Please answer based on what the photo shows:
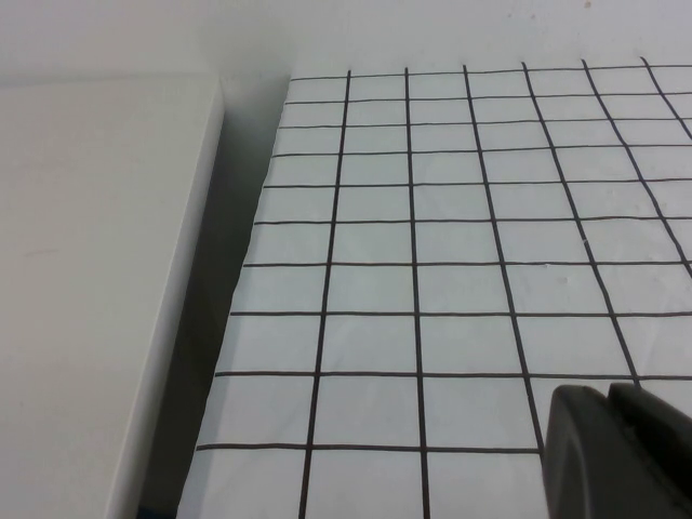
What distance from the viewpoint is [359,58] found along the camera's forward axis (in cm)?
56.2

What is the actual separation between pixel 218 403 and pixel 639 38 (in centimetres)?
45.4

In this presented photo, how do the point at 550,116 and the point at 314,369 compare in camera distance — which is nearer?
the point at 314,369

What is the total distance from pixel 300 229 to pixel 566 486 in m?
0.322

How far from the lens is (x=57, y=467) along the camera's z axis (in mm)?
288

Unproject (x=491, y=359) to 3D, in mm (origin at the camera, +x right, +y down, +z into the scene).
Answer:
(74, 45, 325)

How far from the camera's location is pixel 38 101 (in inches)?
22.24

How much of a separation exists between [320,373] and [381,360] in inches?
1.23

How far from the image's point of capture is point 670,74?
539 millimetres

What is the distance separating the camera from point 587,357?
0.323m

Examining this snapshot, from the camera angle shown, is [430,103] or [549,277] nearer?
[549,277]

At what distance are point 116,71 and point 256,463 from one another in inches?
16.85

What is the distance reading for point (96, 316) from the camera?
0.360 m

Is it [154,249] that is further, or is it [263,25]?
[263,25]

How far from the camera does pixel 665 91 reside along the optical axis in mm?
519

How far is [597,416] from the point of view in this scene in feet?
0.316

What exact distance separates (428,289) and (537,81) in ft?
0.877

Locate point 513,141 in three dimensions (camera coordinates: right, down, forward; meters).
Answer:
(0.125, -0.093, 0.477)

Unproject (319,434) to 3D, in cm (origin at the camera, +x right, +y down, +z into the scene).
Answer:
(-1.0, 7.5, 29.6)

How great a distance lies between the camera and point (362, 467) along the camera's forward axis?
282 millimetres

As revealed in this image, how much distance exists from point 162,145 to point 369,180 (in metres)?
0.167
